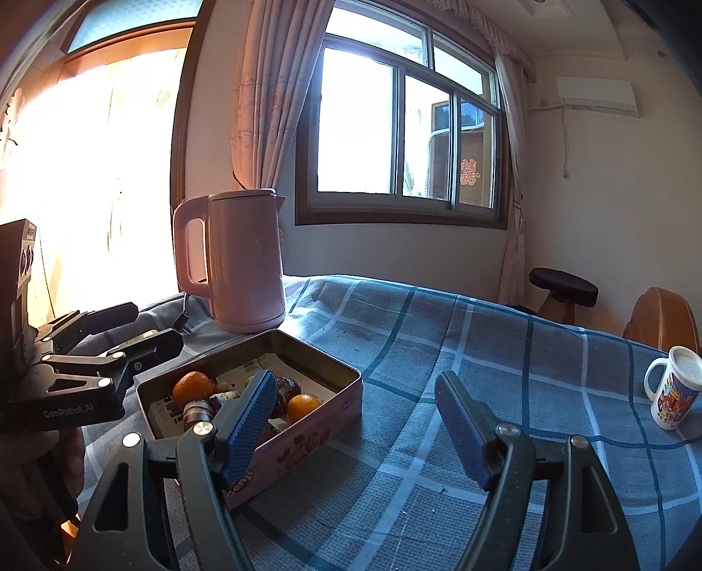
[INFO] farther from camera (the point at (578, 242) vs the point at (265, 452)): The point at (578, 242)
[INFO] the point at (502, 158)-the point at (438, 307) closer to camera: The point at (438, 307)
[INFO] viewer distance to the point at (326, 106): 108.8 cm
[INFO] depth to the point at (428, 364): 34.5 cm
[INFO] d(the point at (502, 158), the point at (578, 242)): 98.7 cm
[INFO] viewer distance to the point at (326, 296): 49.1 cm
